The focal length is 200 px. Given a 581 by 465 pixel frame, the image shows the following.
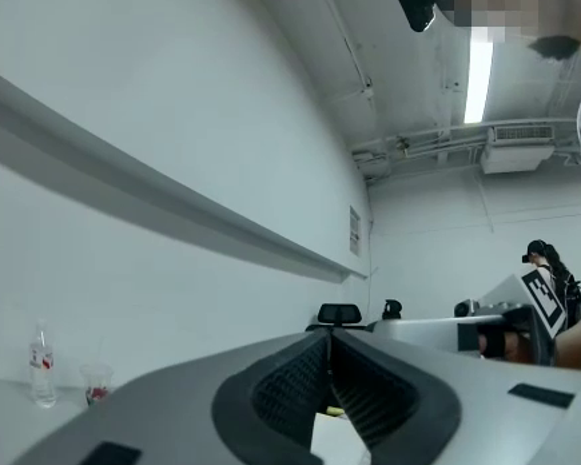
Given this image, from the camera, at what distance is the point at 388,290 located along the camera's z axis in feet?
8.373

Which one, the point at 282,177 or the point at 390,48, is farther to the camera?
the point at 390,48

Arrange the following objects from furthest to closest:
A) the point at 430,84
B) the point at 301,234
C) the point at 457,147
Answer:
the point at 457,147
the point at 430,84
the point at 301,234

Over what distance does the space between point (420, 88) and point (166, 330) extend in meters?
2.942

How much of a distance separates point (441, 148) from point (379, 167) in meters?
0.952

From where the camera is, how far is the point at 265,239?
4.020ft

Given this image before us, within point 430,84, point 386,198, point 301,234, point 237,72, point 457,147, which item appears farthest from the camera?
point 386,198

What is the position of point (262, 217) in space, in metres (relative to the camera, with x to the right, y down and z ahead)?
(-0.140, -0.076, 1.010)

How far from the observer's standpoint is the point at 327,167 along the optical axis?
182.4 centimetres

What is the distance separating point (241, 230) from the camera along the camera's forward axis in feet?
3.522

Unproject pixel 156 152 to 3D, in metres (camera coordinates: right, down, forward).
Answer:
(-0.446, -0.255, 0.596)

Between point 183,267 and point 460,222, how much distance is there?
3101 millimetres

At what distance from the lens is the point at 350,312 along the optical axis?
1.591 metres

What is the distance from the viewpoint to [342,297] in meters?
2.158

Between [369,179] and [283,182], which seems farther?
[369,179]

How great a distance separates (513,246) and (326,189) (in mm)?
2563

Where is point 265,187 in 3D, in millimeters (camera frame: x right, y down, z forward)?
(-136, -235, 1054)

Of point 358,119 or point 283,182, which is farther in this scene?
point 358,119

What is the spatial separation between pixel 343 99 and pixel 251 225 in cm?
173.9

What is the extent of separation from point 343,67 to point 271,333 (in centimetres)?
236.2

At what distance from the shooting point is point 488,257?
1.831 meters

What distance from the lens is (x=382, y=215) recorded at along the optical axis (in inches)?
115.90

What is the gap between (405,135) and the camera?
2.064 m
